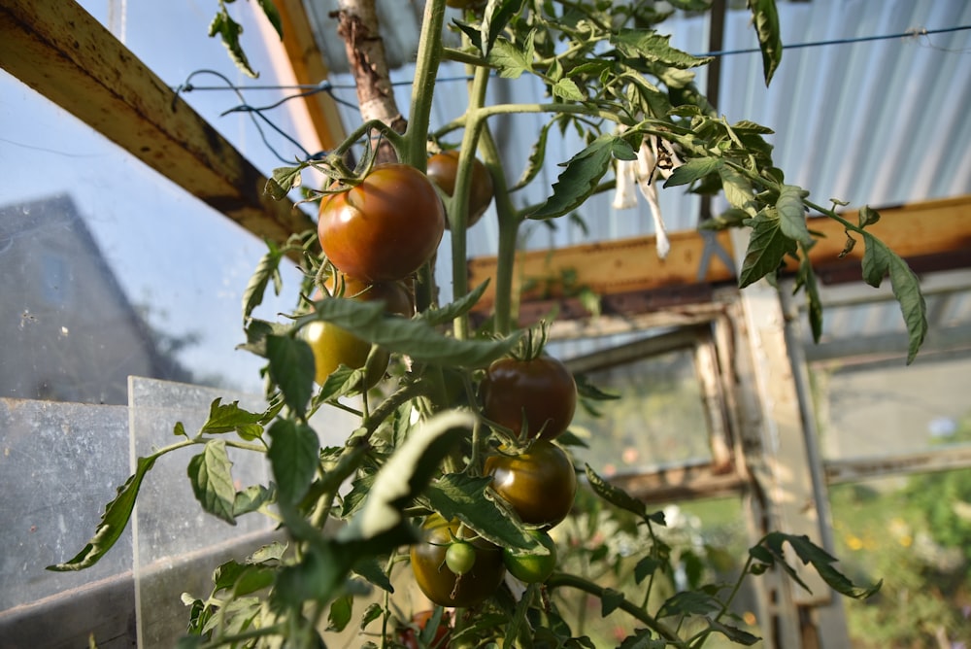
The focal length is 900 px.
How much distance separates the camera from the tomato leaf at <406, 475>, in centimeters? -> 30.7 cm.
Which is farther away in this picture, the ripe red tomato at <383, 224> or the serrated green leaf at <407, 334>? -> The ripe red tomato.
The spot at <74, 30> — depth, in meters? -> 0.582 m.
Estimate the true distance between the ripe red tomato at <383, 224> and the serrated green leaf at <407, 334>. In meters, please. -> 0.149 m.
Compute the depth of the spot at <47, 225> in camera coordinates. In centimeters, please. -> 58.7 cm.
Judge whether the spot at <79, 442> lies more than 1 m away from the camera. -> No.
